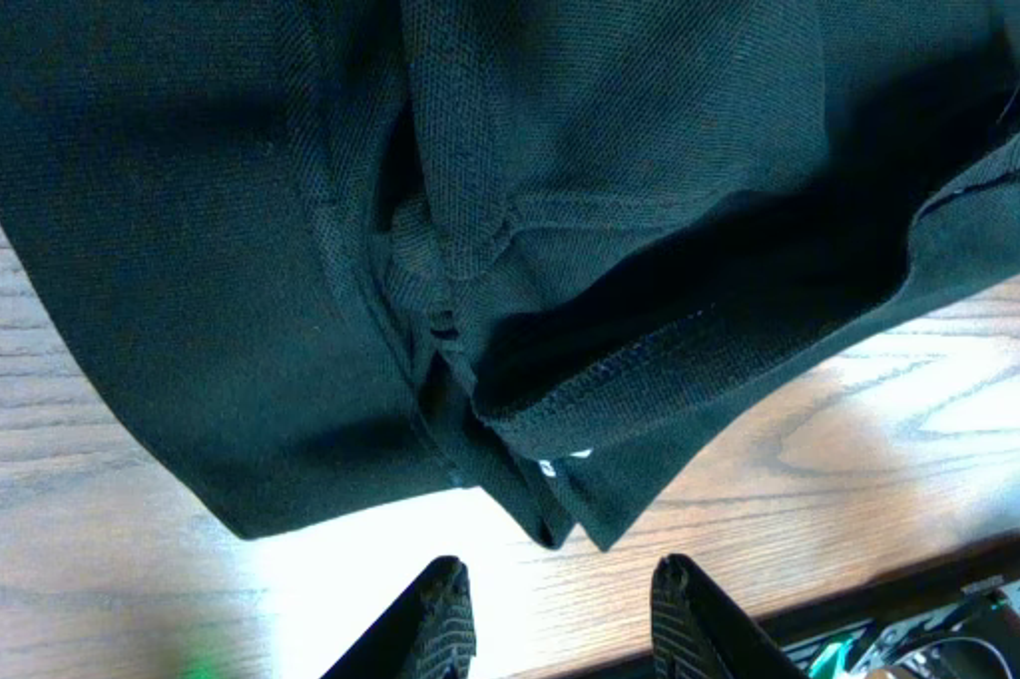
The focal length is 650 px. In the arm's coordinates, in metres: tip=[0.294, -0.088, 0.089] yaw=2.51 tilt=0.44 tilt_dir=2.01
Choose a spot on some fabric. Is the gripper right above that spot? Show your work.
Fabric: pixel (445, 241)
Spot straight below the gripper: (433, 312)
Error right in the picture ≈ 0.004 m
Error up in the picture ≈ 0.020 m
Picture right, in the arm's axes = (cos(yaw), sin(yaw)) = (cos(2.51), sin(2.51)) = (-0.807, 0.590)
Picture up, in the arm's axes = (-sin(yaw), cos(yaw)) = (-0.590, -0.807)
Move = error right × picture right + error up × picture up = 0.004 × (-0.807, 0.590) + 0.020 × (-0.590, -0.807) = (-0.015, -0.014) m
Target = tip + move = (0.294, -0.088) + (-0.015, -0.014) = (0.279, -0.102) m
Length of the move = √((-0.015)² + (-0.014)²) = 0.021 m
Lined up (within 0.02 m)? 0.021 ≥ 0.02, so no
